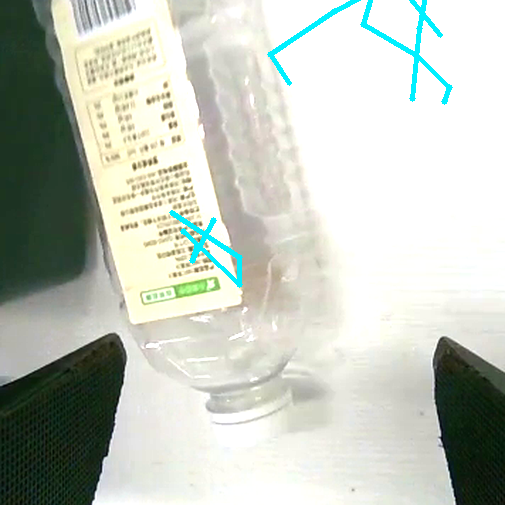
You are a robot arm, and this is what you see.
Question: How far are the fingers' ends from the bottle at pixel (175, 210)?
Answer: 3.6 inches

